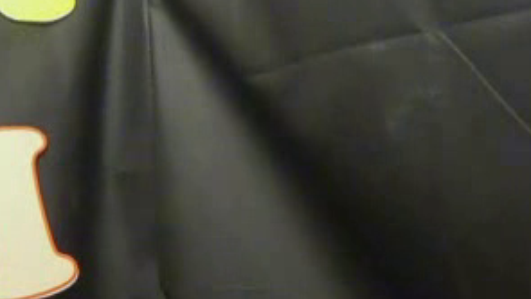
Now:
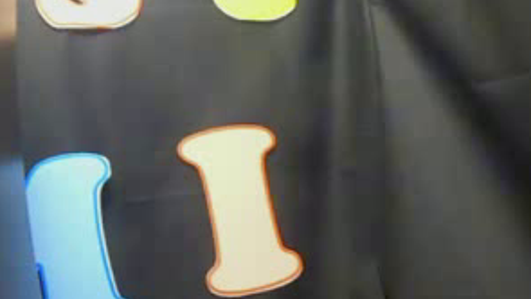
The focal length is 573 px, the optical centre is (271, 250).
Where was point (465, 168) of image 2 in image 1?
[238, 161]
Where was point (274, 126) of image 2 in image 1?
[46, 128]
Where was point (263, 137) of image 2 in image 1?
[34, 139]
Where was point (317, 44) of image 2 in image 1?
[94, 45]
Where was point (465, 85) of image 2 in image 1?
[237, 78]
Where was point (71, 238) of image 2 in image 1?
out of view
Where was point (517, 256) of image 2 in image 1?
[296, 244]
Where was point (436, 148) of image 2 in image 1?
[209, 144]
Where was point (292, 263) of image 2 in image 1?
[68, 268]
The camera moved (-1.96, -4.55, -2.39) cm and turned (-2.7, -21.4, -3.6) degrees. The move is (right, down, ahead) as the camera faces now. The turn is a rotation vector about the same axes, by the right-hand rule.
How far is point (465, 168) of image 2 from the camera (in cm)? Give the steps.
In image 1: (238, 161)
Lens distortion: too large to triangulate
Depth by eye ≈ 85.4 cm
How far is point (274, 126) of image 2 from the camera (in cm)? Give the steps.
In image 1: (46, 128)
Lens distortion: too large to triangulate
Depth by eye ≈ 99.6 cm
